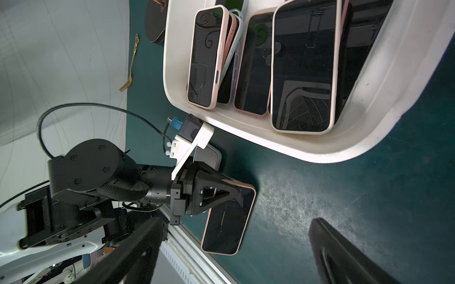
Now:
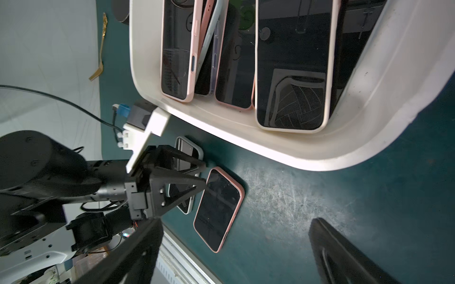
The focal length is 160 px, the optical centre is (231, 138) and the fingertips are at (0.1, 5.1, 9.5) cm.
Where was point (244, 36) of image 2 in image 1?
[256, 50]
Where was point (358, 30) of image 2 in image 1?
[363, 44]
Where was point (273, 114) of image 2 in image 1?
[285, 119]
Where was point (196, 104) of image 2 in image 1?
[218, 111]
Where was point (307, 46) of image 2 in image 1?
[315, 59]
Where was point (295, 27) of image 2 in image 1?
[305, 42]
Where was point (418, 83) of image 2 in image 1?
[401, 92]
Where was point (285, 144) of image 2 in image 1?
[297, 143]
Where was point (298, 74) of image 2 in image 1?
[307, 85]
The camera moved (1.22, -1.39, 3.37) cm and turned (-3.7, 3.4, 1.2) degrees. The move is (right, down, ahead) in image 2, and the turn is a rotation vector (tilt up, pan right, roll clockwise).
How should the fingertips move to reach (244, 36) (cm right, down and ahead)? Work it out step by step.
In image 1: (256, 50)
Lens distortion: small
Without the rotation = (256, 50) rotated by (3.7, -3.4, -1.2) degrees = (245, 36)
Parallax in x = 245 - 244 = 1 px, too small to triangulate
Depth: about 22.8 cm
Right of the camera: about 1.8 cm
Down from the camera: about -13.7 cm
Offset = (right, down, depth) - fingertips = (1.8, -13.7, 22.8) - (0.1, 5.1, 9.5) = (1.7, -18.8, 13.3) cm
Between the fingers? no
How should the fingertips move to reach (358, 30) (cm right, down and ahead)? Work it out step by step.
In image 1: (363, 44)
Lens distortion: small
Without the rotation = (363, 44) rotated by (3.7, -3.4, -1.2) degrees = (351, 32)
Parallax in x = 351 - 358 = -7 px, too small to triangulate
Depth: about 15.8 cm
Right of the camera: about 12.5 cm
Down from the camera: about -10.0 cm
Offset = (right, down, depth) - fingertips = (12.5, -10.0, 15.8) - (0.1, 5.1, 9.5) = (12.4, -15.1, 6.3) cm
Between the fingers? no
